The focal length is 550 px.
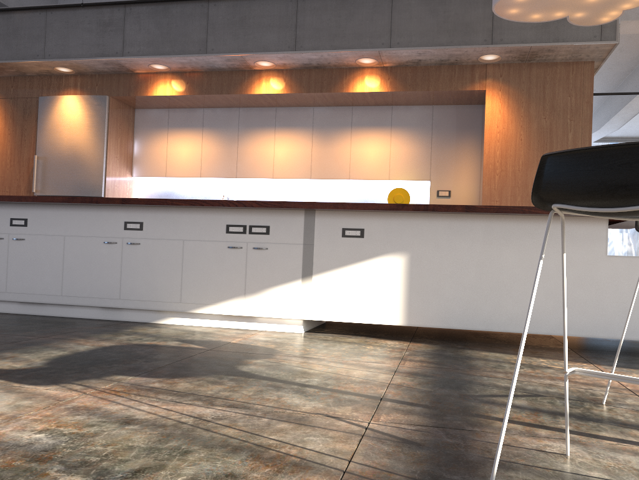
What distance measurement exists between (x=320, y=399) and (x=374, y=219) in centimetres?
199

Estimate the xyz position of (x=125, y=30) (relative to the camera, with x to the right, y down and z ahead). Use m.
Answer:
(-2.44, -2.47, 6.19)

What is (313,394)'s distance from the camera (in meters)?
2.27

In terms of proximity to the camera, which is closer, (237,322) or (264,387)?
(264,387)

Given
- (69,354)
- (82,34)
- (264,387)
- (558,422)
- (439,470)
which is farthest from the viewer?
(82,34)

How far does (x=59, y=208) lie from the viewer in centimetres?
446

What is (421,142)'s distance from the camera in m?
6.57

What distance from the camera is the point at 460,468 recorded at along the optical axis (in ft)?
4.93

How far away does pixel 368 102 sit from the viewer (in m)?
6.54

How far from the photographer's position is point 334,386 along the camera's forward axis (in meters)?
2.42

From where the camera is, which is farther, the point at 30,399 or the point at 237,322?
the point at 237,322

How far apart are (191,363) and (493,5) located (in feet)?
11.9

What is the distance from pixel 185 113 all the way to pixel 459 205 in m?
4.67

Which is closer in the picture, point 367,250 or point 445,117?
point 367,250

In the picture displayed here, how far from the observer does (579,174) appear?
1262mm

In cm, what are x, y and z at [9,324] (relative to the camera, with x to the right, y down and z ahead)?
(-239, 51, 395)

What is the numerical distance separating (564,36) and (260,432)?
16.5 feet

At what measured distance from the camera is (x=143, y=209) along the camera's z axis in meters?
4.32

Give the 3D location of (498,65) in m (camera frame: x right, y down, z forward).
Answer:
(1.65, -1.98, 5.88)

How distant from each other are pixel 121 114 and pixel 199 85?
4.00ft

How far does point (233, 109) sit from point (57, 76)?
2206 millimetres

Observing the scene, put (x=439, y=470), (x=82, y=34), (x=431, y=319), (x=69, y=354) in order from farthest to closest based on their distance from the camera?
(x=82, y=34), (x=431, y=319), (x=69, y=354), (x=439, y=470)

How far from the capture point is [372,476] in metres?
1.42
